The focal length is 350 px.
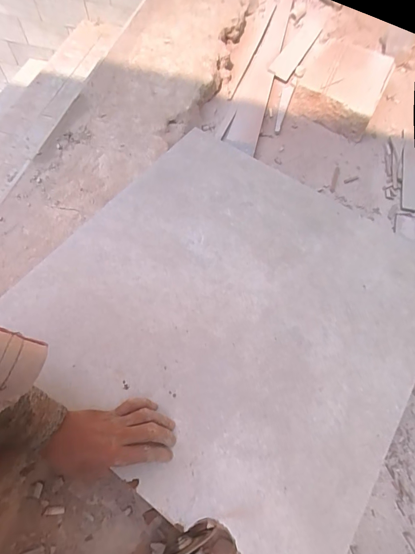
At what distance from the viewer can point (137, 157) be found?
0.730 meters

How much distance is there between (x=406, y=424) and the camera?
57.6cm

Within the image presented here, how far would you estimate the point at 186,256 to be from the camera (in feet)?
1.994

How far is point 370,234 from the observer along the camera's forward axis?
65.6cm

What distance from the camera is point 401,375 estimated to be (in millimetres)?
526

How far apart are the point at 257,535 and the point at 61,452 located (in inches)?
10.24

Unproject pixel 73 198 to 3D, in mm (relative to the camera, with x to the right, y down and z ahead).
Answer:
(-262, -153, 677)

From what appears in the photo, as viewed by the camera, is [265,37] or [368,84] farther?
[265,37]

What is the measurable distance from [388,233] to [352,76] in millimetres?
474

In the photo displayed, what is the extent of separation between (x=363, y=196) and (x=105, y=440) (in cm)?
73.1

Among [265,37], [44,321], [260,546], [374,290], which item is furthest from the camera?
[265,37]

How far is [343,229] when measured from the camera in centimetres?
65.6

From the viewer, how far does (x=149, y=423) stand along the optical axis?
0.437 meters

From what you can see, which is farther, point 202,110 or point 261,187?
point 202,110

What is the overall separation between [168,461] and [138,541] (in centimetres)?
14.5

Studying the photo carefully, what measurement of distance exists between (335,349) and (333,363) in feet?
0.079

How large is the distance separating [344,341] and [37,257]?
53.9 centimetres

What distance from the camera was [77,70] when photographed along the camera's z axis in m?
1.038

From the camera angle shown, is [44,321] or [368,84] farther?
[368,84]

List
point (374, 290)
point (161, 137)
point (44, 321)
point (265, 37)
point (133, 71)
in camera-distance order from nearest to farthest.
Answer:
point (44, 321) → point (374, 290) → point (161, 137) → point (133, 71) → point (265, 37)

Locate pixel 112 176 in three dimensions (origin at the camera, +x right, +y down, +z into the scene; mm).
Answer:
(-197, -207, 716)

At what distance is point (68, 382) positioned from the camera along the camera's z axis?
49.9cm

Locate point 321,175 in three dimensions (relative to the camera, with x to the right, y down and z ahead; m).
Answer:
(0.275, -0.244, 0.834)
